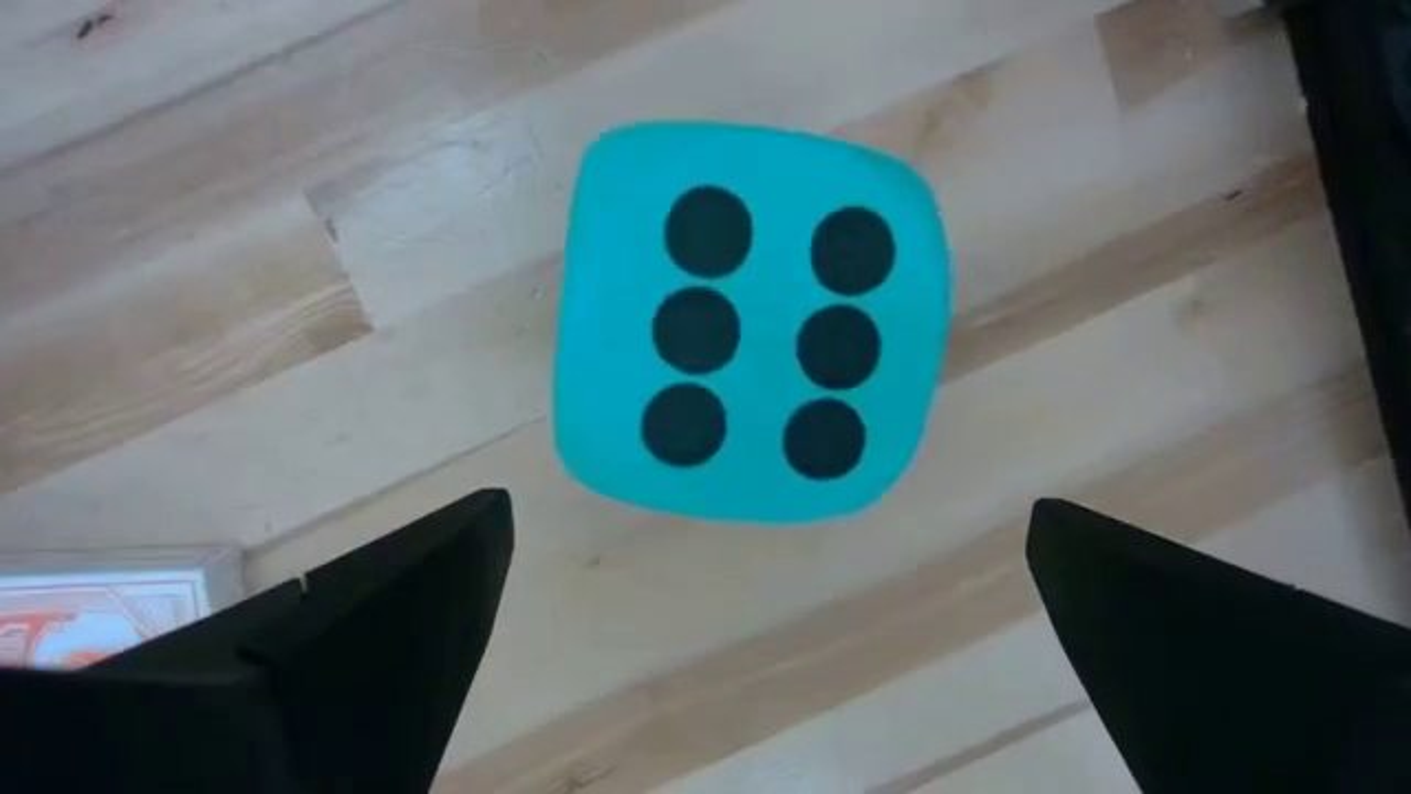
1. Jaw opening for the teal dice cube near <750, 320>? A rough figure will do.
Just about 3 in.
